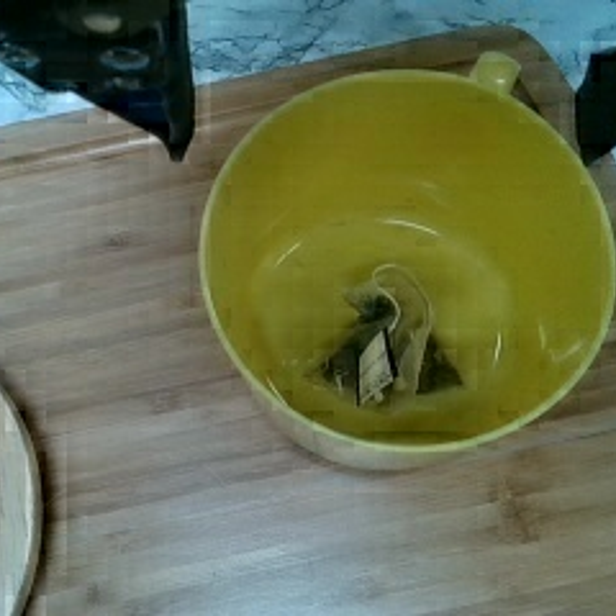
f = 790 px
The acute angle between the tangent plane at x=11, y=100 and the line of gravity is 90°.
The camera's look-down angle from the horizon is 71°.
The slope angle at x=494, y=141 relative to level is 83°.
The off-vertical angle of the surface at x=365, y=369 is 20°.
